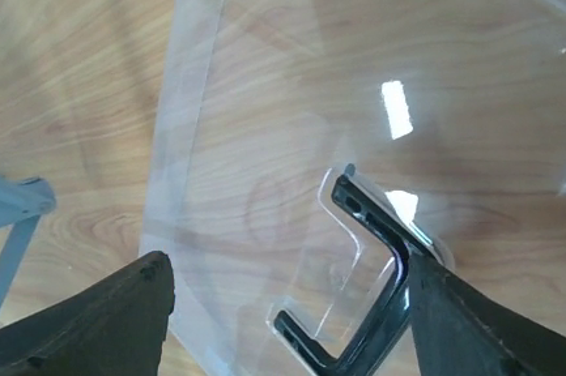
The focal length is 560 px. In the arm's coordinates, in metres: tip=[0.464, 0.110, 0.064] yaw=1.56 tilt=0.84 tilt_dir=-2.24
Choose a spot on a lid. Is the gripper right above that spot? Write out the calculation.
Lid: pixel (422, 38)
Spot straight below the gripper: (371, 222)
Error right in the picture ≈ 0.008 m
Error up in the picture ≈ 0.054 m
Picture right, in the arm's axes = (cos(yaw), sin(yaw)) = (cos(1.56), sin(1.56)) = (0.011, 1.000)
Picture up, in the arm's axes = (-sin(yaw), cos(yaw)) = (-1.000, 0.011)
Move = error right × picture right + error up × picture up = 0.008 × (0.011, 1.000) + 0.054 × (-1.000, 0.011) = (-0.054, 0.009) m
Target = tip + move = (0.464, 0.110) + (-0.054, 0.009) = (0.410, 0.119) m
Length of the move = √((-0.054)² + 0.009²) = 0.055 m
Lined up (within 0.02 m)? 0.055 ≥ 0.02, so no
